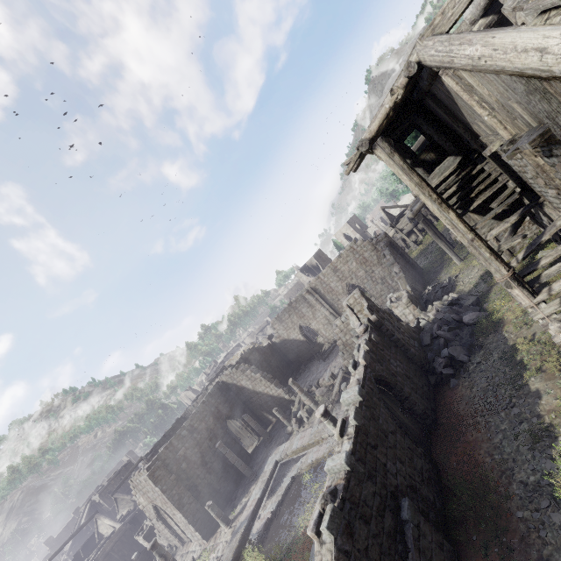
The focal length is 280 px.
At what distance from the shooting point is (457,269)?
21469 mm

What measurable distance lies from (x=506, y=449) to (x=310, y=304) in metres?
24.8

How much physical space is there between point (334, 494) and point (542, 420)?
656 centimetres

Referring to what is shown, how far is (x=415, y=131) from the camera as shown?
29.7m

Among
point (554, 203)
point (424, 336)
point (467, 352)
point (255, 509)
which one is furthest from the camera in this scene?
point (255, 509)

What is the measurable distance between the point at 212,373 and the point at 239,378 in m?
48.5

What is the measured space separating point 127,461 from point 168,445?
3721 centimetres

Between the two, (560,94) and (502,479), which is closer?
(560,94)

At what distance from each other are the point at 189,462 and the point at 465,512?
21.6 metres

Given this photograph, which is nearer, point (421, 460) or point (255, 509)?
point (421, 460)

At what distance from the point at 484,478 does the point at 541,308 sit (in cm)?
532

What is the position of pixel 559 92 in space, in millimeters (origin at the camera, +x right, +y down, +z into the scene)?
(4090, -2755, 4109)

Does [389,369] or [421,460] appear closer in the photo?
[421,460]

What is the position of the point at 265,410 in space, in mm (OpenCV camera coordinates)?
(-1544, 13103, 28234)

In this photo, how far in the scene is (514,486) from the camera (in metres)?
7.59

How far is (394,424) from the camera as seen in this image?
32.2 feet

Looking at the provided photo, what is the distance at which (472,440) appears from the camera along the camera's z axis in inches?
381

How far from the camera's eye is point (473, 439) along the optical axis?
9.67 meters

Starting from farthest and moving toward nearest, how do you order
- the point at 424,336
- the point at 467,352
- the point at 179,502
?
the point at 179,502 → the point at 424,336 → the point at 467,352

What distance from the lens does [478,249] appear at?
24.9 feet

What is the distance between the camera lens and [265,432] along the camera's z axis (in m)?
25.3

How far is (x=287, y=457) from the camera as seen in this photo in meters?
20.4

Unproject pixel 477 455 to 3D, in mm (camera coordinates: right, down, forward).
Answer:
(6407, 5694, 9133)
